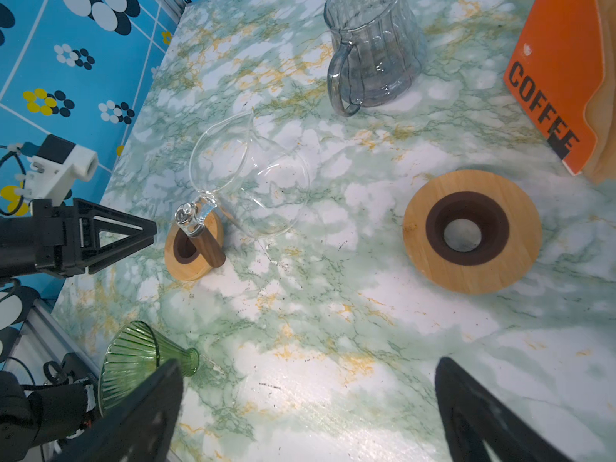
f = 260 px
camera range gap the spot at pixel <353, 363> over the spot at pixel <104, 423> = 0.188 metres.
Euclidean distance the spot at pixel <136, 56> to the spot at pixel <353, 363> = 0.788 metres.
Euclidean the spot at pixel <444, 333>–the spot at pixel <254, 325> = 0.202 metres.
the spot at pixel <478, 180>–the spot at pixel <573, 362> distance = 0.142 metres.
